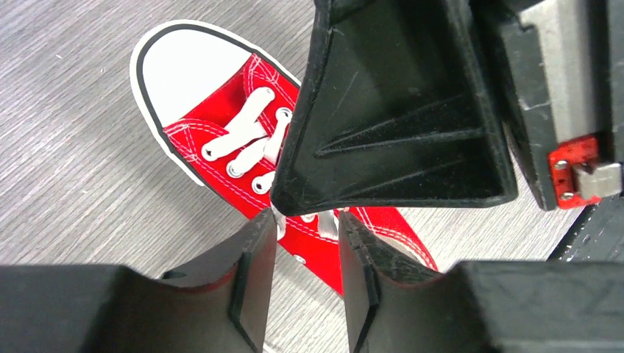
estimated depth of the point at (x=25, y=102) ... 7.5 inches
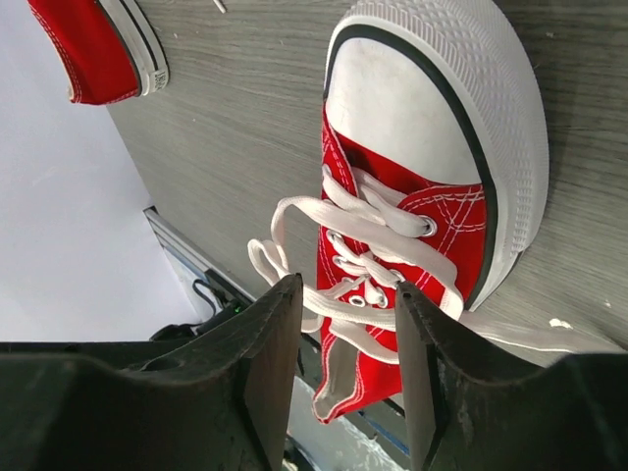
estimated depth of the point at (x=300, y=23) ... 8.0 inches
